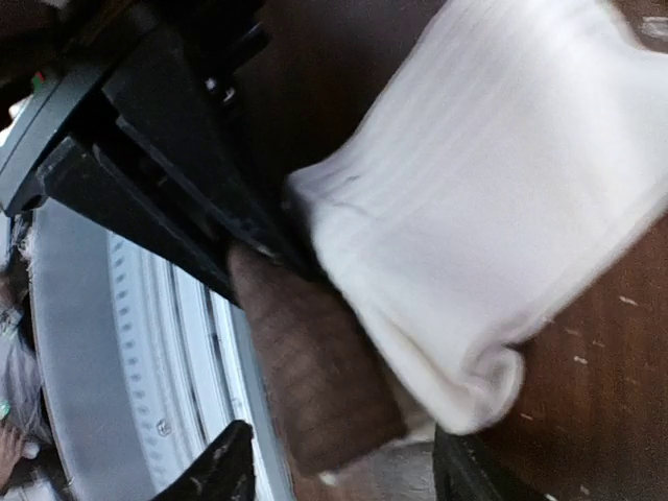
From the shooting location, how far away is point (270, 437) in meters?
0.139

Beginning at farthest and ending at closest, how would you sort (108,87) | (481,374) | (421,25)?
(421,25)
(481,374)
(108,87)

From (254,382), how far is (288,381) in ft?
0.218

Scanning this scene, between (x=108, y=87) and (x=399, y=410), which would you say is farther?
(x=399, y=410)

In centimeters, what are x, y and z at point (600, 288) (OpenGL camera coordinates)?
(7.0, -1.1, -7.7)

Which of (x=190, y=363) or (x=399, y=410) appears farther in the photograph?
(x=190, y=363)

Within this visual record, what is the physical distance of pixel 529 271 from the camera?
8.7cm

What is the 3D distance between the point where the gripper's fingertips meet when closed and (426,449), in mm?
30

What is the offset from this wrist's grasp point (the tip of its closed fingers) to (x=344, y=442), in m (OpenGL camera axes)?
(0.000, 0.007, 0.013)

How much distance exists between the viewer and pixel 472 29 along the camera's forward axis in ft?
0.306

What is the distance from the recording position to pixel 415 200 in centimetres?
10.1

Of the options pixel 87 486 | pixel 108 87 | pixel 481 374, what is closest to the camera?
pixel 108 87

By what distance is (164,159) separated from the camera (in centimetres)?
7.5

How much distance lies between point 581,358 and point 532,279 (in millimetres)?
27

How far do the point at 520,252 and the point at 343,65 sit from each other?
0.093 m

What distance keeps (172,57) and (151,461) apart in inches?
9.60

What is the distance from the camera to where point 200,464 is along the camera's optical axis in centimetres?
6.6

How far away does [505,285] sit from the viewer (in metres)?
0.089

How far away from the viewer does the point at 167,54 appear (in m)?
0.064

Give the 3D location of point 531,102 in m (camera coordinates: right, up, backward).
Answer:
(0.055, 0.041, -0.085)

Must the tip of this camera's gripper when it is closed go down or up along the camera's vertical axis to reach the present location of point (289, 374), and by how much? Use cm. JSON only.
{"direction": "up", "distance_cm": 2.2}

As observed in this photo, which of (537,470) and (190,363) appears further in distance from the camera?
(190,363)

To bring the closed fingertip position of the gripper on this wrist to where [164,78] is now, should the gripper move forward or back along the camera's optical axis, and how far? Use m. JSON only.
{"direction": "back", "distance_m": 0.025}

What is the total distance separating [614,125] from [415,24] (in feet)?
0.250

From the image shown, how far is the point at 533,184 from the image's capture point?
8.6 centimetres

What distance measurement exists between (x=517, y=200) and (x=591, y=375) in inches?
2.10

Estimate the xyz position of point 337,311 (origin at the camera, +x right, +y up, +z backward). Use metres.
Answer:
(0.000, -0.018, -0.098)
